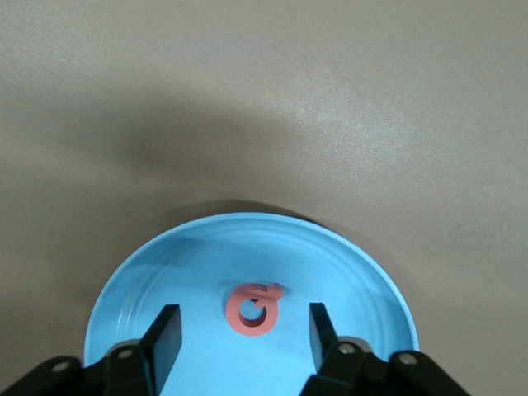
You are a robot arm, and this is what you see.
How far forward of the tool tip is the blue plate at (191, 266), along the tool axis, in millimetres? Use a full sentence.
The forward offset of the blue plate at (191, 266) from the gripper's fingertips along the tool axis is 29 millimetres.
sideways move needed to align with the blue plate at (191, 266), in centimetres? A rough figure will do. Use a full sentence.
The horizontal offset in the image from the tool tip to the blue plate at (191, 266) is 3 centimetres left.
